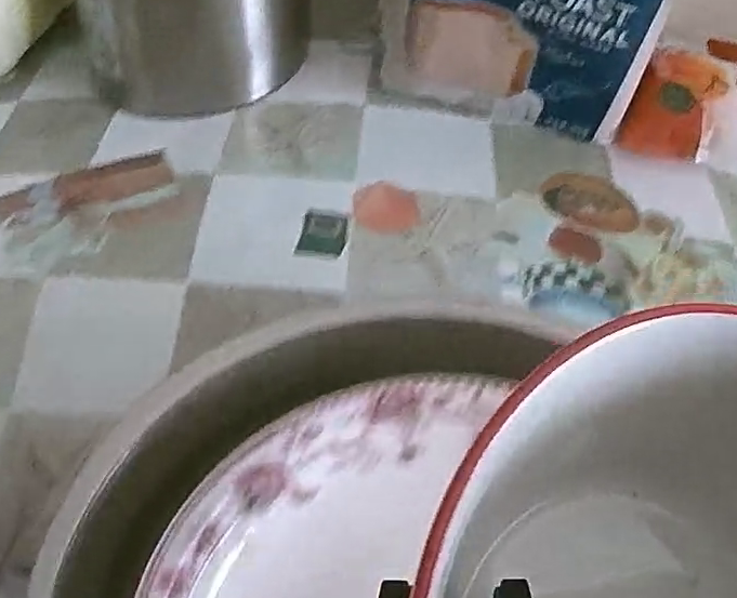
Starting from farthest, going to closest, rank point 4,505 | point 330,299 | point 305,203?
point 305,203 → point 330,299 → point 4,505

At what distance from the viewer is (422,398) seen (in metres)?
0.188

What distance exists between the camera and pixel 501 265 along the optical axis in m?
0.290

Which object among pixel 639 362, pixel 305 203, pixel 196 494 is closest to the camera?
pixel 639 362

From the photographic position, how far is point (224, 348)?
0.615ft

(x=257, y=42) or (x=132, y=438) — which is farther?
(x=257, y=42)

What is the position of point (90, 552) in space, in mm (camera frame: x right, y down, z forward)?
(-74, 62, 153)

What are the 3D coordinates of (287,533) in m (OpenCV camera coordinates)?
(-0.024, 0.066, 0.179)

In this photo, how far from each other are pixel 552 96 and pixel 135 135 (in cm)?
21.1

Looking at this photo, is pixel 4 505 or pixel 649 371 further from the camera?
pixel 4 505

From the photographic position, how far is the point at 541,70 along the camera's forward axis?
31.2 centimetres

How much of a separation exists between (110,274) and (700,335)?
236 millimetres

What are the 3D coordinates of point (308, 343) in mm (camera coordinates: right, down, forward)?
(-17, 13, 192)

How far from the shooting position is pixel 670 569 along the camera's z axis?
131mm

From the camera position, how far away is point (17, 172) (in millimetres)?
301

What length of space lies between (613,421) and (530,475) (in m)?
0.019

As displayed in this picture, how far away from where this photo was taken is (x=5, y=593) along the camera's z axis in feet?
0.639

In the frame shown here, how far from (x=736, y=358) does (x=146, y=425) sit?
0.474ft

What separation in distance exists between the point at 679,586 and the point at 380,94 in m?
0.289

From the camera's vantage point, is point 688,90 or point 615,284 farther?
point 688,90

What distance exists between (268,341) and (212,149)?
0.525 ft

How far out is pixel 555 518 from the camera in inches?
5.16

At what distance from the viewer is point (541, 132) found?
13.57 inches
